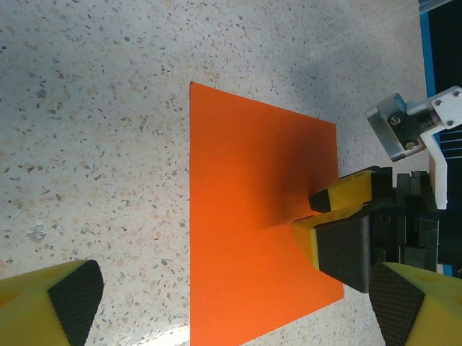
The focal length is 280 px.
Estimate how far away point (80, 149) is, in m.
0.154
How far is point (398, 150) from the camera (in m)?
0.187
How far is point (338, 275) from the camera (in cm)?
20.0
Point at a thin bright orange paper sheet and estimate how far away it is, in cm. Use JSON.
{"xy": [260, 155], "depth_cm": 24.2}
